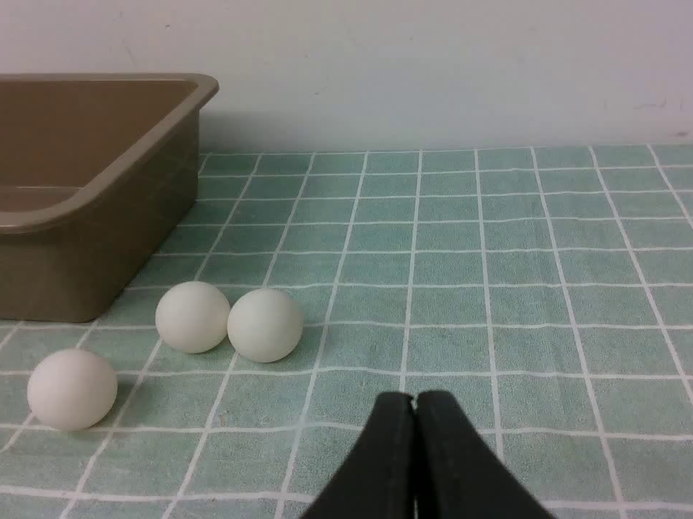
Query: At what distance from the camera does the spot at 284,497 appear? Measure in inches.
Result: I'd estimate 11 in.
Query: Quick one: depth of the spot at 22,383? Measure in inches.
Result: Approximately 15 in.
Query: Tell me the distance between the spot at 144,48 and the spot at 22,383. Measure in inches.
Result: About 12 in.
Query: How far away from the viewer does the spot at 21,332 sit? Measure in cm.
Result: I'd say 42 cm.
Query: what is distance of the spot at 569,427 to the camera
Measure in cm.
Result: Around 30 cm.
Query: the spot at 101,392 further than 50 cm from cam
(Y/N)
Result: N
